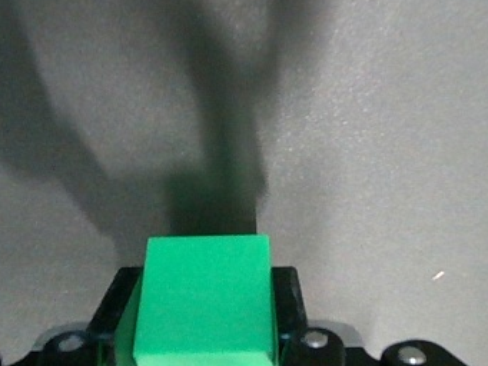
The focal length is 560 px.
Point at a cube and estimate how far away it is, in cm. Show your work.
Pixel: (205, 318)
Opposite edges: (135, 326), (276, 322)
Size in pixels = √((276 - 135)² + (326 - 322)²) = 141 px
Physical size ≈ 3.4 cm
Distance = focal length · physical size / size in pixels = 560 · 3.4 / 141 = 13.5 cm
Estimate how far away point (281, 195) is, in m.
0.167
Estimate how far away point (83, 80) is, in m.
0.135
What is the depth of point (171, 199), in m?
0.164
